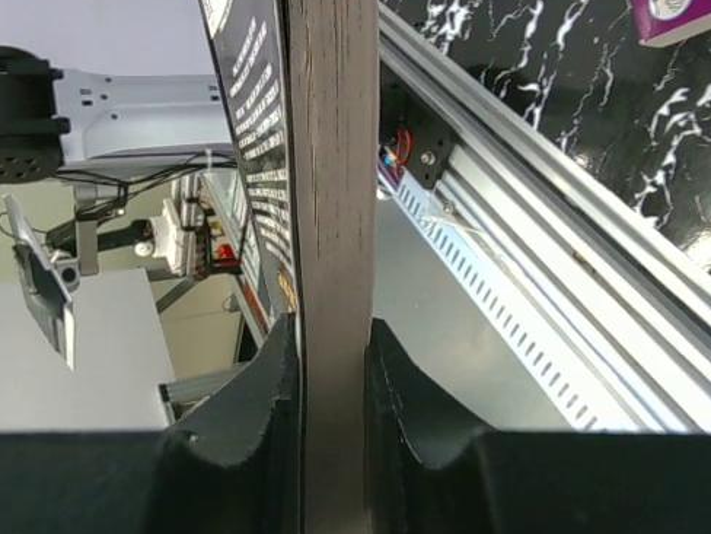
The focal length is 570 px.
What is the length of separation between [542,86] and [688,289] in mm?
189

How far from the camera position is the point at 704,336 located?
0.373m

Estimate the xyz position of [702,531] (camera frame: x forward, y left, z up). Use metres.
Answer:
(0.031, -0.018, -0.014)

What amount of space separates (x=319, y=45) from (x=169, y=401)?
2.451 meters

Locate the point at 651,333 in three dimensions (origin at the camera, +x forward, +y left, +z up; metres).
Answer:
(0.400, -0.206, -0.046)

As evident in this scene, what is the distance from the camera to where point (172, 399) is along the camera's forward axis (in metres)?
2.347

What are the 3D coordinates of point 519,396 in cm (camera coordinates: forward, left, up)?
(51.9, -14.7, -11.6)

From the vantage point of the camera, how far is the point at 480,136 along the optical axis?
0.522 m

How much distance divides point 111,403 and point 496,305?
2248 millimetres

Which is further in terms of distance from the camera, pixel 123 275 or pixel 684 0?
pixel 123 275

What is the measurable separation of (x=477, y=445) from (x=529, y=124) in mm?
474

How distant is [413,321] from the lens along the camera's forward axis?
25.65 inches

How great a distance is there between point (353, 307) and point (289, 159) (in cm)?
3.1

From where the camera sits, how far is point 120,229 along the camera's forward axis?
57.71 inches

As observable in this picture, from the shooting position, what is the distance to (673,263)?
38.0 cm

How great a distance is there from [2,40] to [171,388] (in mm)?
1912

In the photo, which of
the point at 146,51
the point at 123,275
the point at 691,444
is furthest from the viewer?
the point at 123,275

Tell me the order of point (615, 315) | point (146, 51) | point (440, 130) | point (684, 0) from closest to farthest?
1. point (684, 0)
2. point (615, 315)
3. point (440, 130)
4. point (146, 51)

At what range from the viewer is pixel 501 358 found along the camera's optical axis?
0.533m

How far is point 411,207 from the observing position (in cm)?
62.5

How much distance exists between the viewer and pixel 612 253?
0.420 meters

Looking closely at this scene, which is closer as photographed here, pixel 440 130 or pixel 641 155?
pixel 641 155
